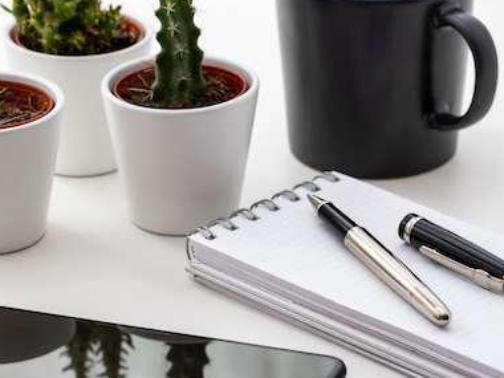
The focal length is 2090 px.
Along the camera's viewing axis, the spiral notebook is 726 mm out.
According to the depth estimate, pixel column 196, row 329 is 750 mm from the camera.
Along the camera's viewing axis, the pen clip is 753 mm out.
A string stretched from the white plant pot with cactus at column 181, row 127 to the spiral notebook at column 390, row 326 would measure 115 mm.
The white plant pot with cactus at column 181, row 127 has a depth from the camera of 774 mm.
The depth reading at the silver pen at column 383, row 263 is 752 mm.
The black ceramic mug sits 823 mm from the camera.
